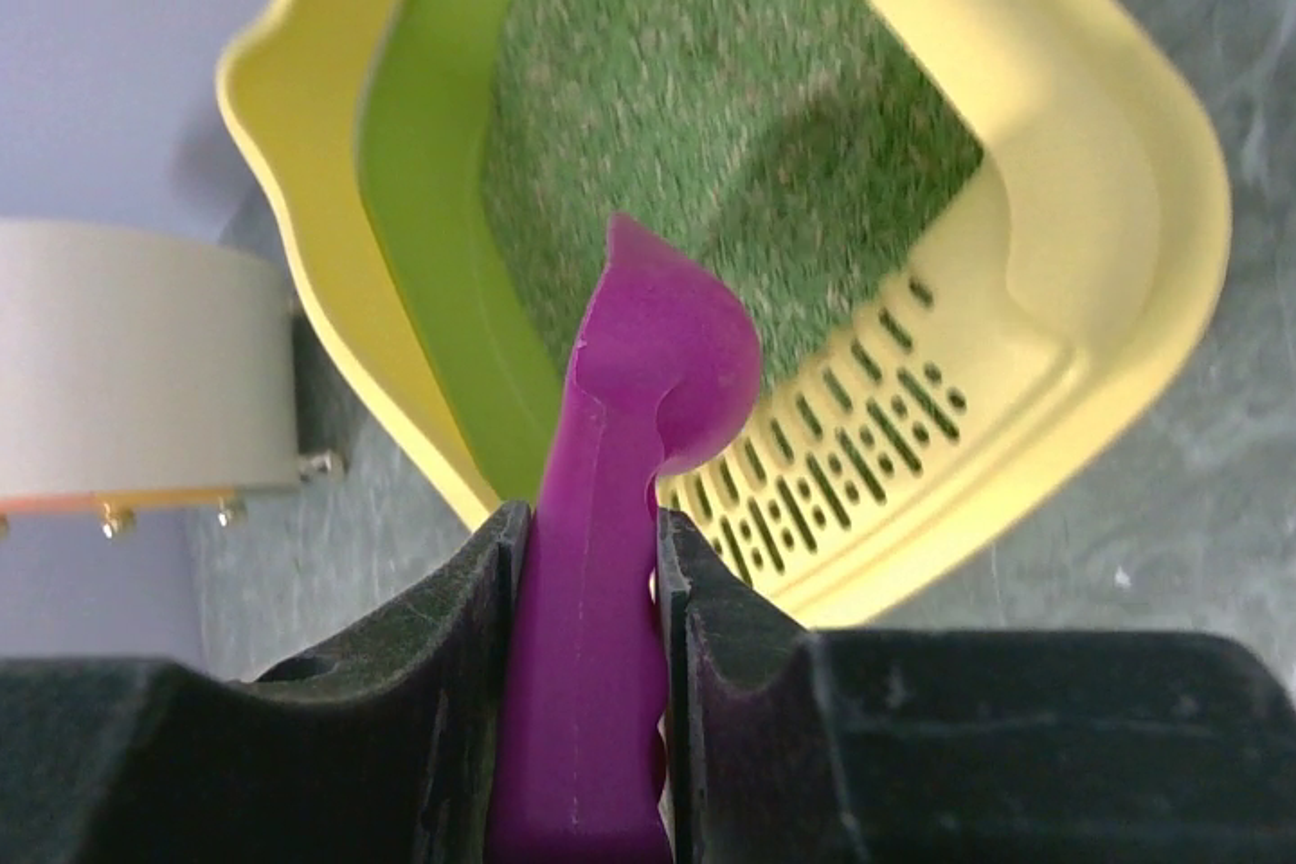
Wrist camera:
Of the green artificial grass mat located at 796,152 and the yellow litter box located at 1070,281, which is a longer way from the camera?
the green artificial grass mat

